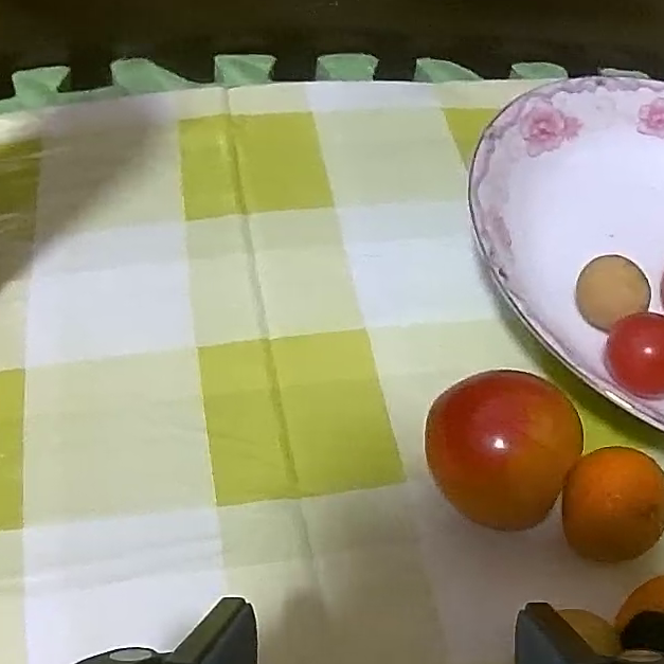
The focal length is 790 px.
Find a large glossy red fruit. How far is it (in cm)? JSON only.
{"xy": [501, 441], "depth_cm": 20.4}
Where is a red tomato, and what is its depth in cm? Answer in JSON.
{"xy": [648, 350], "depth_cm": 23.2}
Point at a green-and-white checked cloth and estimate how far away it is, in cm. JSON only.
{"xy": [225, 306], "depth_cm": 25.5}
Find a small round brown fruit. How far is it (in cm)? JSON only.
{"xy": [613, 287], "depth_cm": 24.7}
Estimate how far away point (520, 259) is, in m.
0.26
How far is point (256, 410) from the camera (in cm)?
23.8
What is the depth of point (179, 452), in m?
0.23
